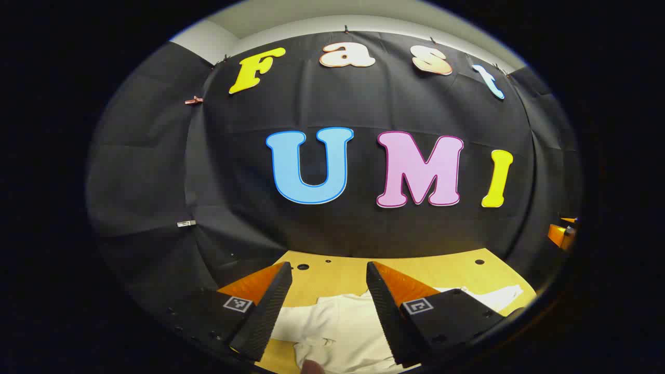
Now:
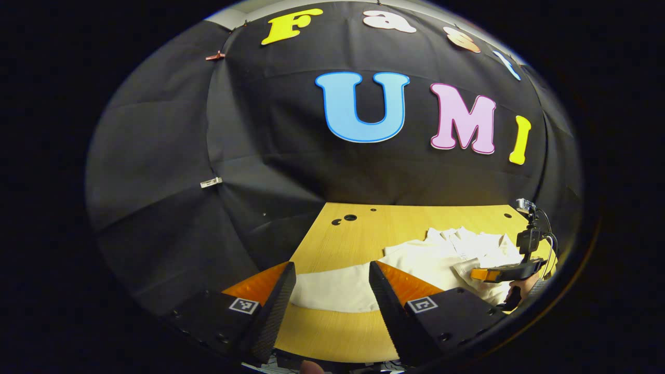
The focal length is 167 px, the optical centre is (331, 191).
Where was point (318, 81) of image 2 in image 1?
[268, 141]
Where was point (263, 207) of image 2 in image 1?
[229, 249]
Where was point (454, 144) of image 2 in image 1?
[405, 200]
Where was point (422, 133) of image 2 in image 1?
[368, 191]
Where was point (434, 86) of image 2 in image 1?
[382, 136]
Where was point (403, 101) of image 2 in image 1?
[345, 159]
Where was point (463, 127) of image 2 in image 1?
[416, 180]
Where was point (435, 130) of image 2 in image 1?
[381, 187]
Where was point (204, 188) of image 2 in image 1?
[180, 227]
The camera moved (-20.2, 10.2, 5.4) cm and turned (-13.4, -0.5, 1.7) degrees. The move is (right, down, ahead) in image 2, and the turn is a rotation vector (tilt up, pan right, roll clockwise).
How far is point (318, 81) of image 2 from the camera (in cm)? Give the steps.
In image 1: (268, 141)
Lens distortion: too large to triangulate
Depth ≈ 48.5 cm
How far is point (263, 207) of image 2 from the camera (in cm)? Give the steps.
In image 1: (229, 249)
Lens distortion: too large to triangulate
Depth ≈ 70.9 cm
